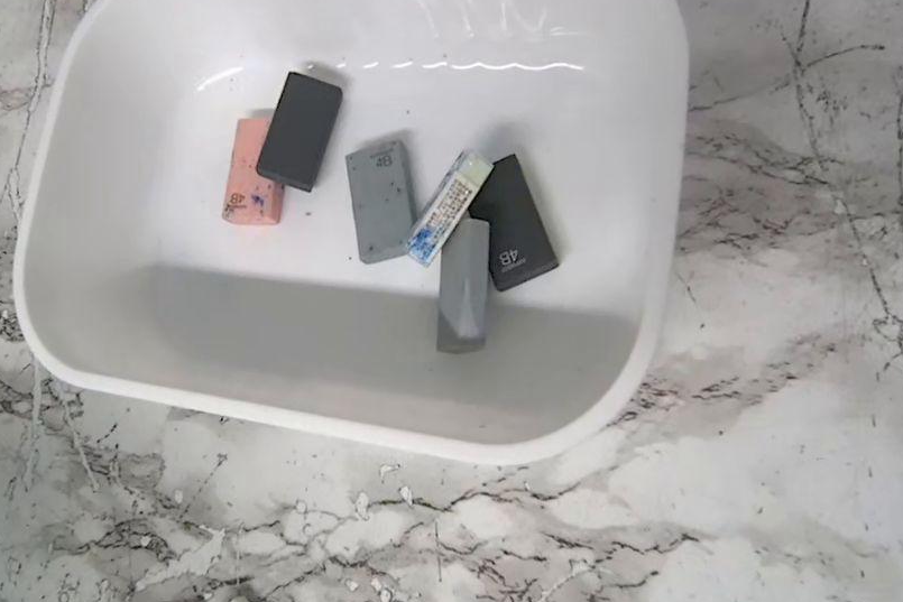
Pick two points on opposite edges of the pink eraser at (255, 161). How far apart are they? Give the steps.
Actual size ≈ 4.6 cm
Opposite edges: (250, 224), (259, 118)
Size in pixels = sqrt((259 - 250)^2 + (224 - 118)^2) = 106 px
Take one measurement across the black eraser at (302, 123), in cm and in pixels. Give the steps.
Actual size ≈ 4.5 cm
Opposite edges: (282, 184), (318, 79)
Size in pixels = sqrt((318 - 282)^2 + (184 - 79)^2) = 111 px
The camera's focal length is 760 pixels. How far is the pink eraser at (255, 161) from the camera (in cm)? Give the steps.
Distance from the camera = focal length * actual size / size in pixels = 760 * 4.6 / 106 = 33.0 cm
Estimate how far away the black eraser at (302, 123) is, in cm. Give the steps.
Distance from the camera = focal length * actual size / size in pixels = 760 * 4.5 / 111 = 30.8 cm
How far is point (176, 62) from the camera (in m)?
0.346
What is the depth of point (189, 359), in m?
0.337
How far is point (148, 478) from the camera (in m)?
0.339
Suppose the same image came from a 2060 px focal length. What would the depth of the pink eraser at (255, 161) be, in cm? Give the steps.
Distance from the camera = focal length * actual size / size in pixels = 2060 * 4.6 / 106 = 89.4 cm
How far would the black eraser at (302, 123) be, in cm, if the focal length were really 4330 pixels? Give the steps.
Distance from the camera = focal length * actual size / size in pixels = 4330 * 4.5 / 111 = 175.5 cm
